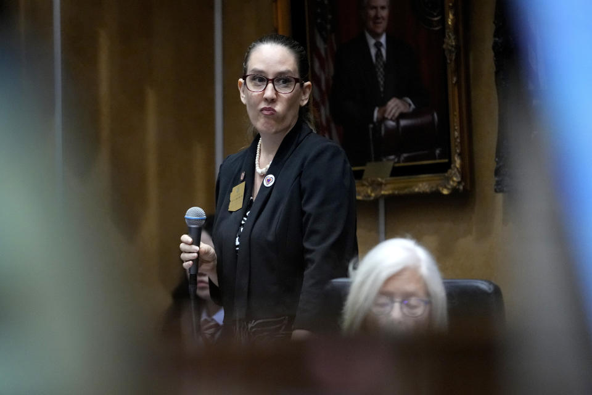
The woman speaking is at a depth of 2.64 m.
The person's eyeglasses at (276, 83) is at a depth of 2.64 m.
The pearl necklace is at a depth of 2.83 m.
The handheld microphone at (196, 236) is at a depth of 2.54 m.
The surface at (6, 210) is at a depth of 1.27 m.
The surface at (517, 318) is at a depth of 1.21 m.
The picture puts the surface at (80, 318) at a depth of 1.21 m.
